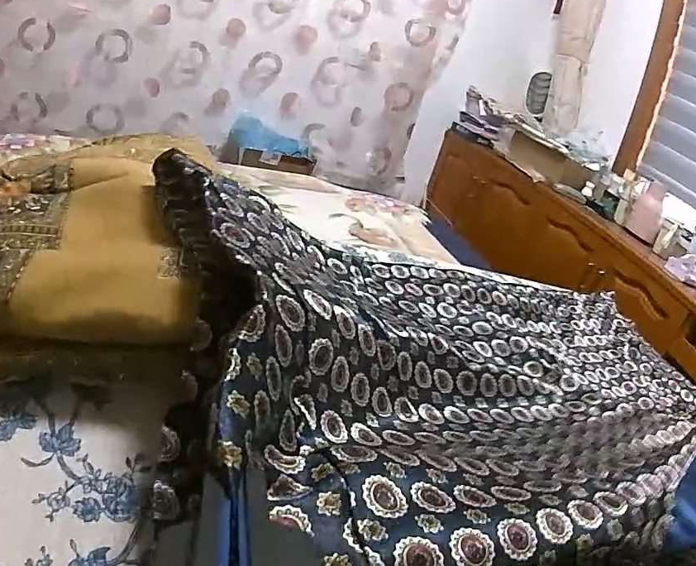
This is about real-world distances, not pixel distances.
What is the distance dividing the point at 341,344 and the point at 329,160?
2.18 metres

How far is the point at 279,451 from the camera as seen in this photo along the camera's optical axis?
18.0 centimetres

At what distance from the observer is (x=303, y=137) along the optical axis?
2.23 meters

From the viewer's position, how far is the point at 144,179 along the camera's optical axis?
0.958 feet

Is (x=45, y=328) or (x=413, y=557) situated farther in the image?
(x=45, y=328)

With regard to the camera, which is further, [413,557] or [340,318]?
[340,318]

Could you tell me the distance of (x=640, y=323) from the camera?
1462 mm

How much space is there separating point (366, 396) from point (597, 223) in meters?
1.74

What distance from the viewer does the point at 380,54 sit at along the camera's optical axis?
2.14 m

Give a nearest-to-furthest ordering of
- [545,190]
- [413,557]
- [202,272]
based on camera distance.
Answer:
1. [413,557]
2. [202,272]
3. [545,190]

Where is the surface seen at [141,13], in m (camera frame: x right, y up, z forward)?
(-0.741, 1.104, 1.703)

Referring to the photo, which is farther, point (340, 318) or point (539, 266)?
point (539, 266)

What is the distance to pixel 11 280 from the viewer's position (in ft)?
0.58

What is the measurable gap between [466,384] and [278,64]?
2042 mm

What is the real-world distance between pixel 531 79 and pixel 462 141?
62.4cm

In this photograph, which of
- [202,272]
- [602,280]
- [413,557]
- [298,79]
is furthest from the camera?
[298,79]

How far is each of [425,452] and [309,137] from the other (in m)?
2.16

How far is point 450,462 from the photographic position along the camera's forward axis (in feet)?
0.69

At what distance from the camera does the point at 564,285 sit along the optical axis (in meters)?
1.77

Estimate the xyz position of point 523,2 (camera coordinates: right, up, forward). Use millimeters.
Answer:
(983, 1455, 2254)

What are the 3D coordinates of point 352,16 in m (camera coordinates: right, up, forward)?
(0.077, 1.166, 2.026)

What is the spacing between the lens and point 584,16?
201.0cm

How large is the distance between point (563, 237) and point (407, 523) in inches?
72.44
